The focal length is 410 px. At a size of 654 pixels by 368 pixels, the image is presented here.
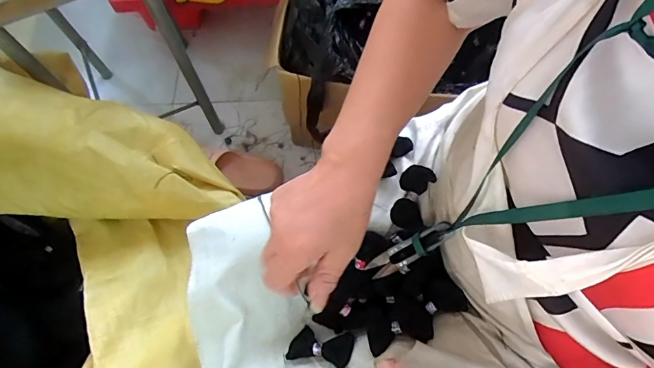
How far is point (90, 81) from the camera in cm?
111.2

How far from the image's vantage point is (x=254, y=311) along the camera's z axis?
45.1 cm

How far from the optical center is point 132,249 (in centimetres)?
71.2

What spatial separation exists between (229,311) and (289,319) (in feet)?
0.224

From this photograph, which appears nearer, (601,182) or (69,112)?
(601,182)

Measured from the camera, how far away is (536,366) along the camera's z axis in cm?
38.3

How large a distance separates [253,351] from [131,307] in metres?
0.293

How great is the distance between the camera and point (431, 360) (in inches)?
15.69

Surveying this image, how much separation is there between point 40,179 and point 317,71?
47.2 cm

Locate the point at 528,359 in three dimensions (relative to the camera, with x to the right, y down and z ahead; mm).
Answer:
(189, 164, 385)

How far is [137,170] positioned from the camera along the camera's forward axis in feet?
2.109

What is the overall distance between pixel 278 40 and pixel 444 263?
55.1cm

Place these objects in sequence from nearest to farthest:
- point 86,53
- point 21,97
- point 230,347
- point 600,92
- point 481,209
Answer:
point 600,92 < point 481,209 < point 230,347 < point 21,97 < point 86,53

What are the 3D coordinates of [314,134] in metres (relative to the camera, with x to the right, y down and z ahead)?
(-0.023, -0.088, 0.735)

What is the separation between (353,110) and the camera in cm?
36.2

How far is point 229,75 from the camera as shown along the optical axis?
110.9cm

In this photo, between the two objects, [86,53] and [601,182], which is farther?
[86,53]

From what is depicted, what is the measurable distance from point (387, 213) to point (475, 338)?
15.1 centimetres

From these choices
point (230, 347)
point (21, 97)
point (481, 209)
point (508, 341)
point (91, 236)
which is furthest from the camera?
point (91, 236)

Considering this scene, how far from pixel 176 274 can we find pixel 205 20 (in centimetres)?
75.6

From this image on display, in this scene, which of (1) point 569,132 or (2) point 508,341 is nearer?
(1) point 569,132

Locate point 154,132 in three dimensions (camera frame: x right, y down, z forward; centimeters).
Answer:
(-28.6, -8.5, 68.6)

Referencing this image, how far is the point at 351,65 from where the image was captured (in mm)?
720
